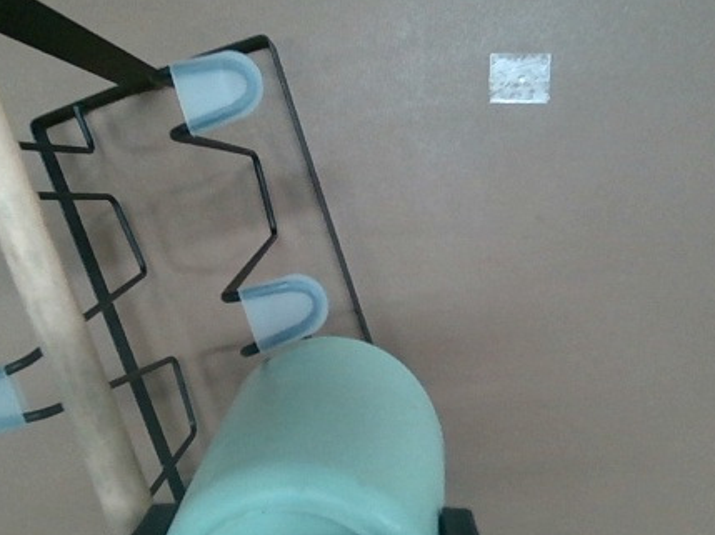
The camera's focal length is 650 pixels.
In terms of distance to the camera, which is greater: the pale green cup located at x=307, y=534 or pixel x=660, y=177? pixel x=660, y=177
Find the distance between pixel x=239, y=59 and the camera. about 190 mm
how far the pale green cup located at x=307, y=534 from pixel x=580, y=90 about 278 mm
What is the depth value of pixel x=547, y=197? about 333 mm
